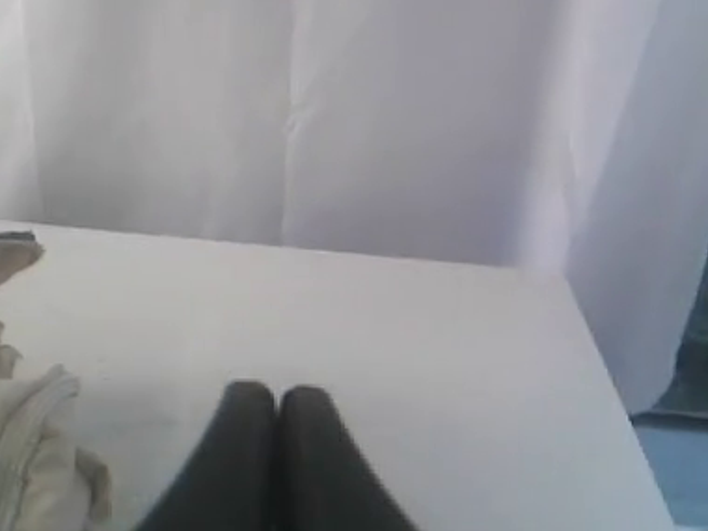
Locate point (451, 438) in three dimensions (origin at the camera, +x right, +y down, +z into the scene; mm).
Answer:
(66, 118, 644)

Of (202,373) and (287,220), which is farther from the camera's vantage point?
(287,220)

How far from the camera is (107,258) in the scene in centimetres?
79.6

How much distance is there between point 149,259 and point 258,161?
5.78 inches

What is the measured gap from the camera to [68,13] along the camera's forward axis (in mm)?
784

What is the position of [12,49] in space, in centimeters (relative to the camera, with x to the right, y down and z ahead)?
(-30.9, -19.5, 80.2)

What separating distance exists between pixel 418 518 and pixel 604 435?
165mm

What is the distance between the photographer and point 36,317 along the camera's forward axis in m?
0.708

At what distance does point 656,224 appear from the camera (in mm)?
885

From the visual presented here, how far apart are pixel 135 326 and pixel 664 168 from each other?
19.21 inches

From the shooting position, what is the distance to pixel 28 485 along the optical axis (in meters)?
0.403

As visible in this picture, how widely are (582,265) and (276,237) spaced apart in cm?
29.6

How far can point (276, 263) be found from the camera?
0.816 meters

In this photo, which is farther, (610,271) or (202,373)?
(610,271)

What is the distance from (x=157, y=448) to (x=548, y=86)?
47.2 centimetres

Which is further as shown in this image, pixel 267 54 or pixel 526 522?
pixel 267 54

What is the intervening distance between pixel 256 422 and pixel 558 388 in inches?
24.74

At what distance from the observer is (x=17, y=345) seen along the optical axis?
26.63 inches

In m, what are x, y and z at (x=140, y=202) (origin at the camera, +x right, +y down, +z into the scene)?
(-0.210, -0.062, 0.888)

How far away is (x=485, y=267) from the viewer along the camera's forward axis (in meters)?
0.850

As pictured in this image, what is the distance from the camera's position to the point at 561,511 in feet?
1.968
